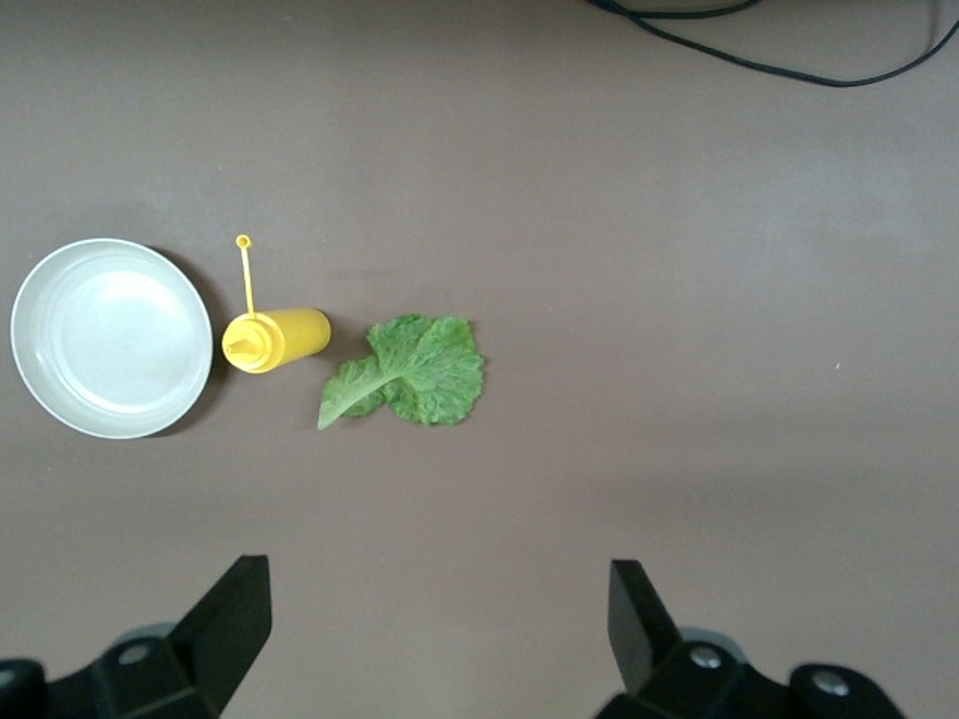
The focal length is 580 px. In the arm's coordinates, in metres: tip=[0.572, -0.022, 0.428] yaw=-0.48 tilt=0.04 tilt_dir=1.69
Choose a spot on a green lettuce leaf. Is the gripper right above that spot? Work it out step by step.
Green lettuce leaf: pixel (412, 372)
Where the gripper would land: (476, 385)
Error right in the image ≈ -0.062 m
Error up in the image ≈ 0.015 m
Image right, in the arm's axes = (cos(yaw), sin(yaw)) = (cos(-0.48), sin(-0.48)) = (0.887, -0.462)
Image up, in the arm's axes = (-sin(yaw), cos(yaw)) = (0.462, 0.887)
Move = error right × image right + error up × image up = -0.062 × (0.887, -0.462) + 0.015 × (0.462, 0.887) = (-0.048, 0.042) m
Target = tip + move = (0.572, -0.022) + (-0.048, 0.042) = (0.524, 0.020) m
Distance to move = √((-0.048)² + 0.042²) = 0.064 m
Lined up (within 0.02 m)? 0.064 ≥ 0.02, so no
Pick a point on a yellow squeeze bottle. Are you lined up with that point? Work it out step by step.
Yellow squeeze bottle: pixel (277, 340)
Where the gripper would land: (476, 385)
Error right in the image ≈ -0.149 m
Error up in the image ≈ 0.053 m
Image right, in the arm's axes = (cos(yaw), sin(yaw)) = (cos(-0.48), sin(-0.48)) = (0.887, -0.462)
Image up, in the arm's axes = (-sin(yaw), cos(yaw)) = (0.462, 0.887)
Move = error right × image right + error up × image up = -0.149 × (0.887, -0.462) + 0.053 × (0.462, 0.887) = (-0.108, 0.116) m
Target = tip + move = (0.572, -0.022) + (-0.108, 0.116) = (0.464, 0.094) m
Distance to move = √((-0.108)² + 0.116²) = 0.158 m
Lined up (within 0.02 m)? 0.158 ≥ 0.02, so no
